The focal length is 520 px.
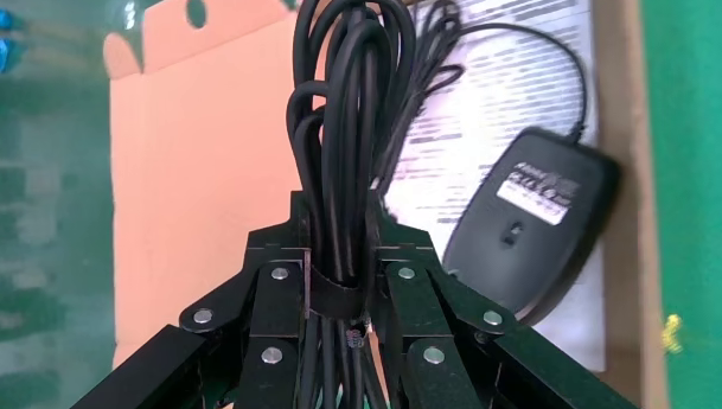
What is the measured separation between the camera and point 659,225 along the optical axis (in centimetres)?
24.8

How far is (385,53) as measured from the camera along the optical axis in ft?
0.467

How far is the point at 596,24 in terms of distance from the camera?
0.261 meters

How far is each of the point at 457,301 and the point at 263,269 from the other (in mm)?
45

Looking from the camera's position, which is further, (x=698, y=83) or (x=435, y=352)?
(x=698, y=83)

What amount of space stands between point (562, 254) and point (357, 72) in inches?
6.45

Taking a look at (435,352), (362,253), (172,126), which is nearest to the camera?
(435,352)

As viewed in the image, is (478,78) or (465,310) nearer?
(465,310)

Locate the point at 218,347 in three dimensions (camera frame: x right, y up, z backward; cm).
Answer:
(-2.9, -3.0, -10.4)

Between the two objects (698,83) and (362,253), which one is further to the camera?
(698,83)

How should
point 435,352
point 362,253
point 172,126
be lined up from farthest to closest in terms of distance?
point 172,126 → point 362,253 → point 435,352

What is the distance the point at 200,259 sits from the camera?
42.0 cm

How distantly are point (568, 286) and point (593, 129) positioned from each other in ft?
0.255

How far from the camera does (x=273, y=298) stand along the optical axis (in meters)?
0.112

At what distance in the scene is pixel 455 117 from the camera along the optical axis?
0.305 metres

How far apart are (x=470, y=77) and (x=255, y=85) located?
0.163 m

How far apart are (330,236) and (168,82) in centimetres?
36.3

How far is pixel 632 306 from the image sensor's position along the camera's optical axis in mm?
250

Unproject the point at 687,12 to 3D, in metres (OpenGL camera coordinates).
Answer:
(0.142, 0.085, -0.240)

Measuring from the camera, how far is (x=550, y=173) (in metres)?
0.261

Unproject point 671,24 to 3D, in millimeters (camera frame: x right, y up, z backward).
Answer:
(138, 81, -243)

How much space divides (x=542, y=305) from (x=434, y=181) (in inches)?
3.58

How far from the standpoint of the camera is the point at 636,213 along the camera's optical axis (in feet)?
0.823
